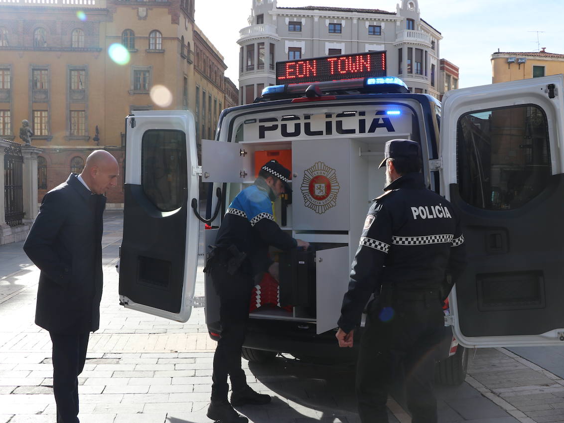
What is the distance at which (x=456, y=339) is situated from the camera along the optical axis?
4.14 meters

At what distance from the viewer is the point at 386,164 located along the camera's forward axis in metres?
3.44

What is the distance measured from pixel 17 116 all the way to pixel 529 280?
45919mm

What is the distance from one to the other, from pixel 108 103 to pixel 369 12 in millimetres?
27112

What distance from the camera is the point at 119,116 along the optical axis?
44.0 metres

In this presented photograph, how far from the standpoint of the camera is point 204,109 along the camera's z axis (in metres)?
56.7

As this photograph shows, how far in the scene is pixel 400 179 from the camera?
10.8 ft

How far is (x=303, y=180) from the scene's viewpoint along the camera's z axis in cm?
551

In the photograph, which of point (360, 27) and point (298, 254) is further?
point (360, 27)

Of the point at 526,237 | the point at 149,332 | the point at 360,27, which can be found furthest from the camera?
the point at 360,27

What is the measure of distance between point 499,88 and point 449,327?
163cm

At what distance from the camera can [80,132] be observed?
144 ft

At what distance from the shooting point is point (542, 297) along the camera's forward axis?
12.8ft

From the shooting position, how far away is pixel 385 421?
10.7 ft

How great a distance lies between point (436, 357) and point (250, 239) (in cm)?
163

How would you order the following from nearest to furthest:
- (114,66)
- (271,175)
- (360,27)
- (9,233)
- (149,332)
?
(271,175) → (149,332) → (9,233) → (114,66) → (360,27)

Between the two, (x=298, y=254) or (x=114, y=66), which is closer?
(x=298, y=254)

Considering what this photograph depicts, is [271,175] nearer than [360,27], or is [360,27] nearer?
[271,175]

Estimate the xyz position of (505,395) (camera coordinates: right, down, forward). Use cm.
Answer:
(175, 143, 469)

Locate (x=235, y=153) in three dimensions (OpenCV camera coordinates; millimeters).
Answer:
(-413, -513, 5408)

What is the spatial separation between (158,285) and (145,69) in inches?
1636

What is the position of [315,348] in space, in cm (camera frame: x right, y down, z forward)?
(24, 99, 438)

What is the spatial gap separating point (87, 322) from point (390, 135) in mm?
2786
